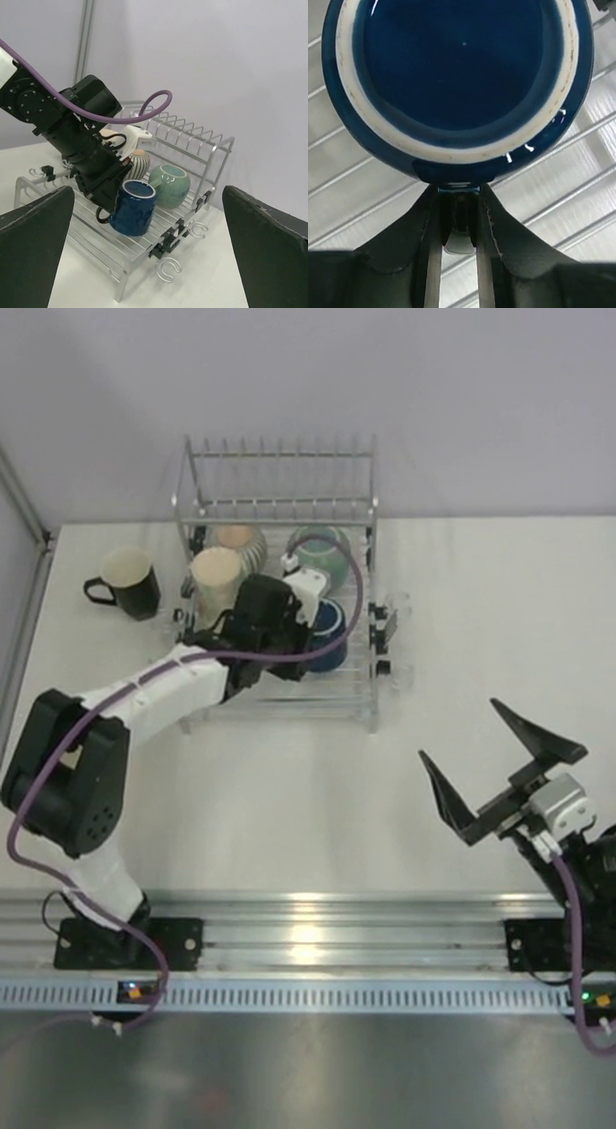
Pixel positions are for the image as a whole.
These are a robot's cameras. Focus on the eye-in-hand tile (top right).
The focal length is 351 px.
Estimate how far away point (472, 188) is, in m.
0.11
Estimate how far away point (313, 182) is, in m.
0.23
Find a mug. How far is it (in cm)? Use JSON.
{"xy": [456, 48], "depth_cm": 9.9}
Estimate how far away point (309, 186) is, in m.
0.23
